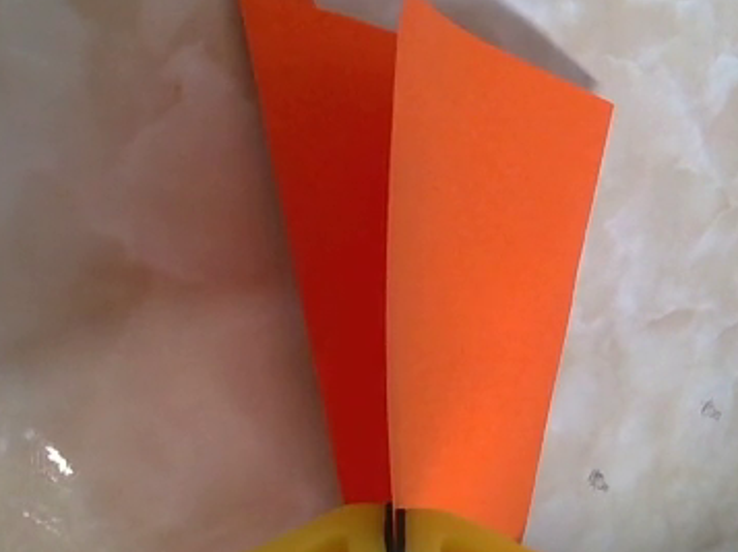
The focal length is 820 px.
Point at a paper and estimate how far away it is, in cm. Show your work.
Pixel: (437, 164)
Edge pixels: (339, 468), (434, 11)
Size in pixels = √((434 − 339)² + (468 − 11)²) = 467 px
Real size ≈ 7.8 cm
Distance from the camera = focal length × real size / size in pixels = 820 × 7.8 / 467 = 13.7 cm
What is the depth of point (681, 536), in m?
0.26
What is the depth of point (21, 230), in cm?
10.2
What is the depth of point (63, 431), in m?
0.11
